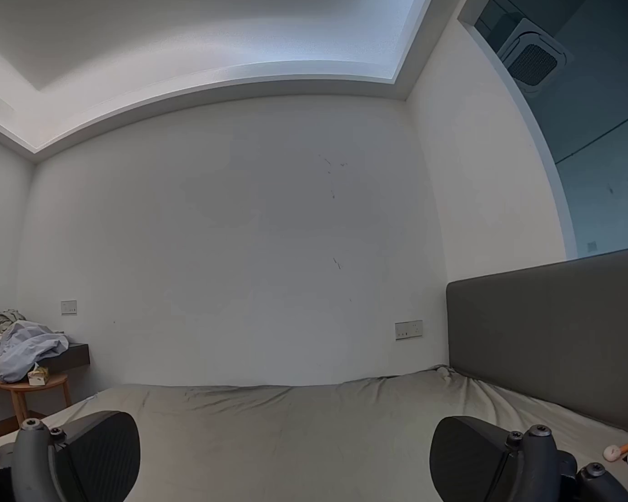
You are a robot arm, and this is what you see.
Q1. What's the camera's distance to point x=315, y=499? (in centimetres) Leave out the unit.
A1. 38.3

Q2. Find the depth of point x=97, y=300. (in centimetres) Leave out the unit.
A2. 122.8

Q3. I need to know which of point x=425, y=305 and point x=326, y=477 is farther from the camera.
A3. point x=425, y=305

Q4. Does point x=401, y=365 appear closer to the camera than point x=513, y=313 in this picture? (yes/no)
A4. No.

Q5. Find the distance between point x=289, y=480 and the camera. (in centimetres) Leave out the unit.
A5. 45.6

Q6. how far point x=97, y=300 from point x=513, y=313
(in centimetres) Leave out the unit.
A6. 221.4

